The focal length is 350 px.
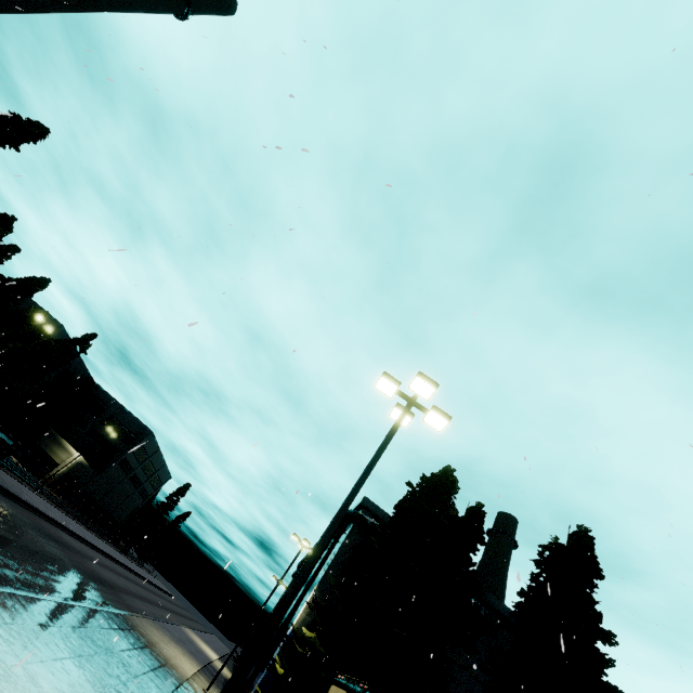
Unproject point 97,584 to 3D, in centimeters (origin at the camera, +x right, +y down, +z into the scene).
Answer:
(-1655, 1583, 2308)

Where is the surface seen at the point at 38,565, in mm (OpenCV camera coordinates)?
(-13975, 9947, 15719)

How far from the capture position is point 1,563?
12.3m

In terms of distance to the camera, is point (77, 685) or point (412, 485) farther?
point (412, 485)

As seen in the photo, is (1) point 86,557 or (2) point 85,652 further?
(1) point 86,557

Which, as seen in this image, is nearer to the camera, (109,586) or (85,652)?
(85,652)

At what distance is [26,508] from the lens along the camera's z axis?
2477 centimetres

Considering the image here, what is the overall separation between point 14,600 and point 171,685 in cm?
987

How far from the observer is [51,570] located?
16.8m

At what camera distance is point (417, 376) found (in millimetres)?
9805

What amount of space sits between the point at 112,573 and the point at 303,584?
69.4ft

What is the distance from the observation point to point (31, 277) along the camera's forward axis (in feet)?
145

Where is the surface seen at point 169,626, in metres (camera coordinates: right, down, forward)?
(-15.78, 24.95, 30.89)

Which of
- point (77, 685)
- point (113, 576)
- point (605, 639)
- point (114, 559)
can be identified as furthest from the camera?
point (114, 559)

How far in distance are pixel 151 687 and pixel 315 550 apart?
12004 millimetres

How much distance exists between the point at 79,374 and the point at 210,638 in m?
51.7

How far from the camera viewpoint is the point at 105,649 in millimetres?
12438

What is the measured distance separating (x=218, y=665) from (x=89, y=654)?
125ft

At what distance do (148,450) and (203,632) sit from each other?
31.7m

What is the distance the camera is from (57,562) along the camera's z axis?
63.0 ft

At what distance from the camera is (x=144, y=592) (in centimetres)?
4053

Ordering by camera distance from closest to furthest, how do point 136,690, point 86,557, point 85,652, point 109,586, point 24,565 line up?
point 85,652 → point 136,690 → point 24,565 → point 109,586 → point 86,557

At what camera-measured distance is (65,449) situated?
2002 inches
